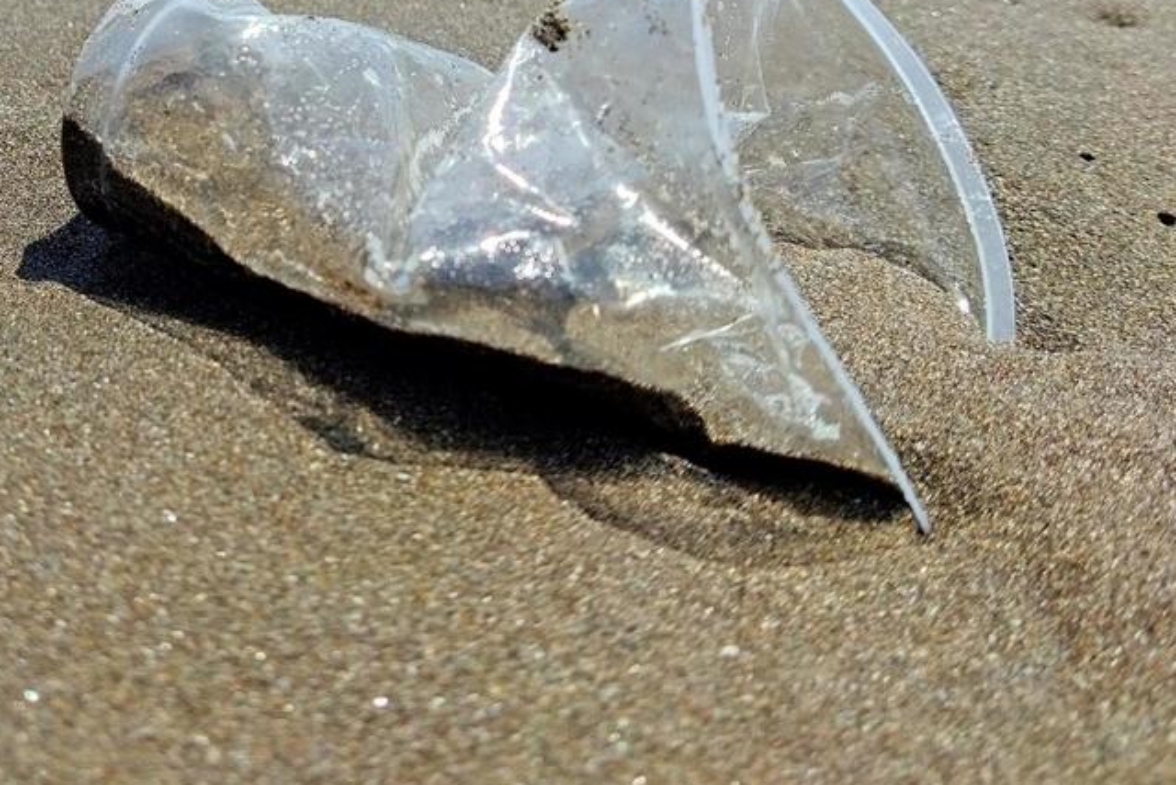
Tell me the distance from the viewpoint to the crumpled plastic. Answer in cm. No need to be exact. Return JSON. -> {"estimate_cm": 33}
